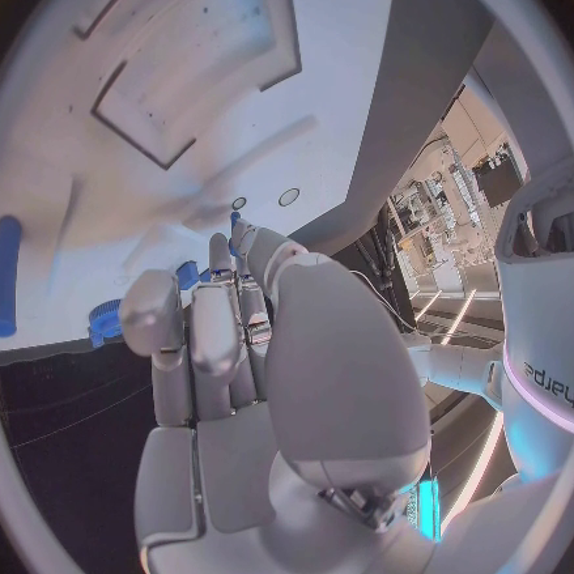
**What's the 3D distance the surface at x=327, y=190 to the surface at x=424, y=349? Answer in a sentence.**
The surface at x=327, y=190 and the surface at x=424, y=349 are 402 millimeters apart.

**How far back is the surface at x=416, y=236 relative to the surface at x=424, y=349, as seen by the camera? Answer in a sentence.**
Along the optical axis, the surface at x=416, y=236 is offset behind the surface at x=424, y=349 by 2359 millimeters.

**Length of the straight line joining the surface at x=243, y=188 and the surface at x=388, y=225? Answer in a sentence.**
distance from the surface at x=243, y=188 to the surface at x=388, y=225 is roughly 624 millimeters

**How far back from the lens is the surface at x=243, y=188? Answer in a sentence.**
From the viewpoint of this photo, the surface at x=243, y=188 is 124 millimeters away.

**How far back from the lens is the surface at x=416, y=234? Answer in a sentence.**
The depth at the surface at x=416, y=234 is 2675 millimeters.

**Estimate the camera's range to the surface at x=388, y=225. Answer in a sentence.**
The surface at x=388, y=225 lies at roughly 577 millimeters from the camera.

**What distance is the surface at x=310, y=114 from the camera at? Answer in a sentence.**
In this image, the depth of the surface at x=310, y=114 is roughly 92 millimeters.

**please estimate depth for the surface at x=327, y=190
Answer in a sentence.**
The camera's distance to the surface at x=327, y=190 comes out to 196 millimeters.

